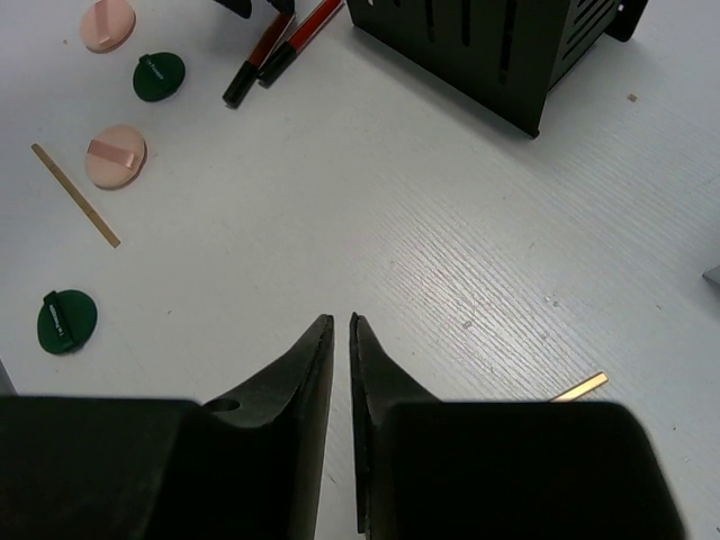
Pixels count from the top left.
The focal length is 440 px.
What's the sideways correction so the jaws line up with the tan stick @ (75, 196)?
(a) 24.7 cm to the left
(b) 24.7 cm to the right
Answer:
(a)
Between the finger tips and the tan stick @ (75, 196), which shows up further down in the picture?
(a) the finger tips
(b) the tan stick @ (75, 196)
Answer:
(a)
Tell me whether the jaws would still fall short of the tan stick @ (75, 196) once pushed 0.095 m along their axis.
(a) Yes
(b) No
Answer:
(a)
